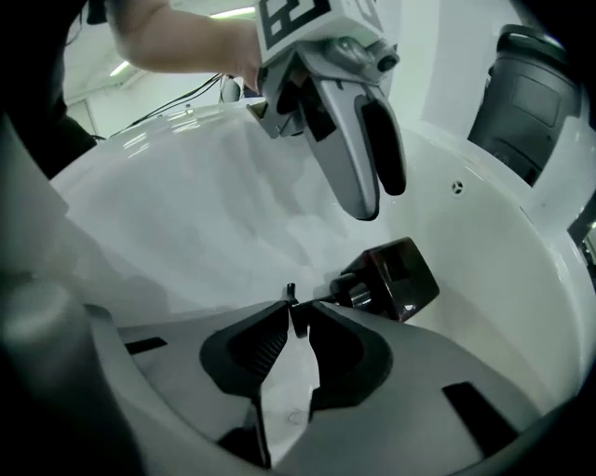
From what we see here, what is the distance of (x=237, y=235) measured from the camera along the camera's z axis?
0.554 ft

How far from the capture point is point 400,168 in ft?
0.362

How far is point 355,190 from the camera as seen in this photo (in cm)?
8.6

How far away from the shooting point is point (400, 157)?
10.6cm

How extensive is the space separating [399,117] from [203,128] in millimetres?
475

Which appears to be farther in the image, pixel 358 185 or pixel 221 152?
pixel 221 152

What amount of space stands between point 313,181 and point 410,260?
0.159m

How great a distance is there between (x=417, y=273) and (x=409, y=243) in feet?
0.106

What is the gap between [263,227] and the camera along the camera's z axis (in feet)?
0.578

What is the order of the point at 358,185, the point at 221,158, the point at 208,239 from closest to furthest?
the point at 358,185 < the point at 208,239 < the point at 221,158

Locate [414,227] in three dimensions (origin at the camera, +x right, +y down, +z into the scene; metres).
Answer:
(0.178, -0.011, 0.180)

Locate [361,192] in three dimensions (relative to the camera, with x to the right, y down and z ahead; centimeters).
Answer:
(4.1, -2.7, 8.5)

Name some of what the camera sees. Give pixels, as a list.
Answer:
- dark round cap [358,288]

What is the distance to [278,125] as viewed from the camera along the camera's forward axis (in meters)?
0.119

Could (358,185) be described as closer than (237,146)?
Yes

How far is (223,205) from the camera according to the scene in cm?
17.4

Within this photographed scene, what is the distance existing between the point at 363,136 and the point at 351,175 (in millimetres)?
27

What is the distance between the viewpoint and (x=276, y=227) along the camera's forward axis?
17.8cm
